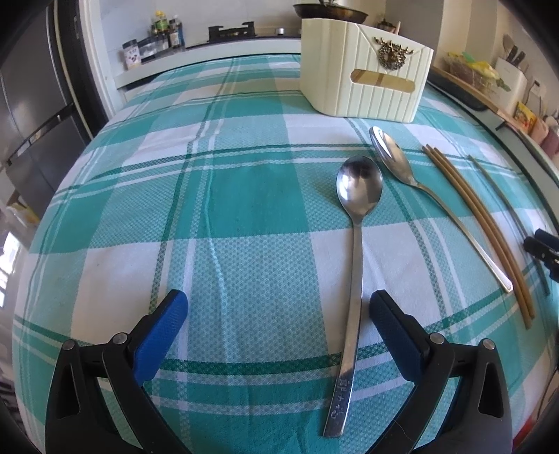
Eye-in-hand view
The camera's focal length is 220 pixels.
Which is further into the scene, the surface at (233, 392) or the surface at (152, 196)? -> the surface at (152, 196)
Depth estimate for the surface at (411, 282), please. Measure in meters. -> 0.113 m
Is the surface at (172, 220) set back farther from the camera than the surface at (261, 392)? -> yep
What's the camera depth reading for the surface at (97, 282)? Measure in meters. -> 0.111 m
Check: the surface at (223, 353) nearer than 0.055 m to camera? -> nope
